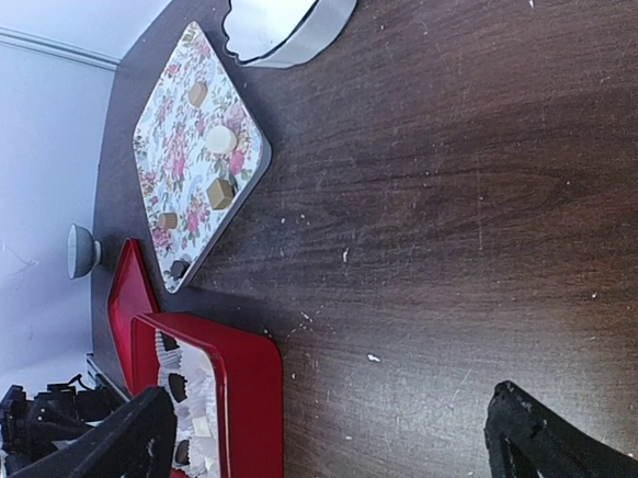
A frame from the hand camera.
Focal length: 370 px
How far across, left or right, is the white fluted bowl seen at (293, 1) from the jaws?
3.1 cm left

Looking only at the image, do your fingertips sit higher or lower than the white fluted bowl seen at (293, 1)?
lower

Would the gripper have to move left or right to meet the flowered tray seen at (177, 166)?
left

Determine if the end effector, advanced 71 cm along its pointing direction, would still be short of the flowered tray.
no

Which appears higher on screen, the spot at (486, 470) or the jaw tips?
the jaw tips

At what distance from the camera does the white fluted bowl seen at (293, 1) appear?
30.3 cm

